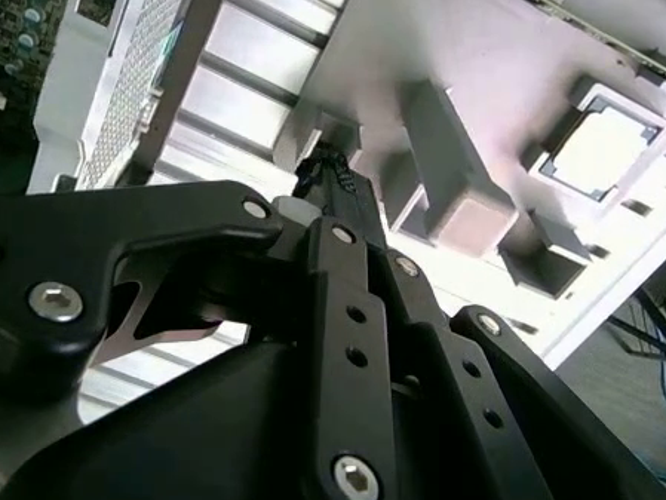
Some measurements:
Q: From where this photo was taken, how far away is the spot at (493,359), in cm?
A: 11.6 cm.
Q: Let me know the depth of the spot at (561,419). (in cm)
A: 10.5 cm.
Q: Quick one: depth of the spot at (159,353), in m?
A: 0.471 m.
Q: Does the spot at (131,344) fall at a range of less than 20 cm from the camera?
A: Yes.
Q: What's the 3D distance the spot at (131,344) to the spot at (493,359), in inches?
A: 2.7 in.
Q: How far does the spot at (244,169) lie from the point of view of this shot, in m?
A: 0.383 m.
